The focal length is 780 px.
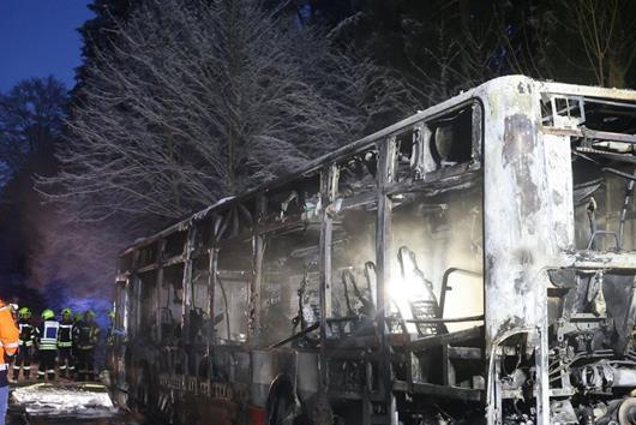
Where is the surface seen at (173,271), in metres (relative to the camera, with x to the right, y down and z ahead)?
(-2.03, 0.84, 11.02)

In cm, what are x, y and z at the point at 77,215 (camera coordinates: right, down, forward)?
(-700, 11, 2307)

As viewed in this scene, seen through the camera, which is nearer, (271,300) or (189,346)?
(271,300)

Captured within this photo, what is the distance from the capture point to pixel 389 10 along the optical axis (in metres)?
18.0

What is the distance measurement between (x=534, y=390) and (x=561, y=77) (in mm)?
8704

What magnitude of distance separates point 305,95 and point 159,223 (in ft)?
24.5

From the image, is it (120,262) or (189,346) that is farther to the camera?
(120,262)

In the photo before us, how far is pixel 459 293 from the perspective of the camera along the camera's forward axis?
252 inches

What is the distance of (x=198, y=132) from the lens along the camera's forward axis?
60.8 feet

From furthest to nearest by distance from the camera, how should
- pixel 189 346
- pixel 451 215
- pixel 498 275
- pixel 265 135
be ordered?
pixel 265 135 > pixel 189 346 > pixel 451 215 > pixel 498 275

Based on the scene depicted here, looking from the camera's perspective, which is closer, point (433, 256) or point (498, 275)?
point (498, 275)

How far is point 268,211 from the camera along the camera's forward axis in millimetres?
8177

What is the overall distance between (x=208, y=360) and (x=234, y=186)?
9433 millimetres

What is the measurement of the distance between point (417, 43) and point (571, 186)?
488 inches

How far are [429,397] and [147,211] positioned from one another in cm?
1594

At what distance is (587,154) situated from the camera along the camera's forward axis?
529 centimetres

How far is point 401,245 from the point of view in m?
6.58

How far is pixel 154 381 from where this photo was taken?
1149 cm

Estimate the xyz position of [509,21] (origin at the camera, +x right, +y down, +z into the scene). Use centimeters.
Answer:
(406, -403, 1661)

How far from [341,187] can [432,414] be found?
2.25 meters

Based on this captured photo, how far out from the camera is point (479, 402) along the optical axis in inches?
186

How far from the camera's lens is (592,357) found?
4754mm

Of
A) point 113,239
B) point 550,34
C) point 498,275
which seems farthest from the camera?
point 113,239
